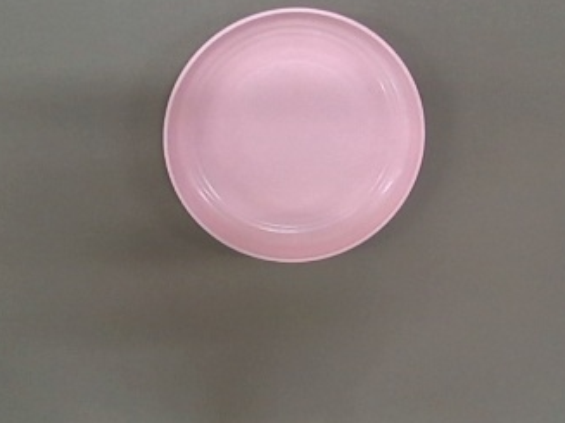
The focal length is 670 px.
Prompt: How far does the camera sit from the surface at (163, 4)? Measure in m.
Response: 0.490 m

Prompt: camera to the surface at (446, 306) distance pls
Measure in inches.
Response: 23.7 in

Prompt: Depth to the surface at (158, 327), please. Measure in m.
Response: 0.589 m

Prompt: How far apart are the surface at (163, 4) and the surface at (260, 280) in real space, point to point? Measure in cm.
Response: 23.7 cm

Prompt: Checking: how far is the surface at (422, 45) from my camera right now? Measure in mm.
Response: 517 mm

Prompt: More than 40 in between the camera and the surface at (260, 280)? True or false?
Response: False

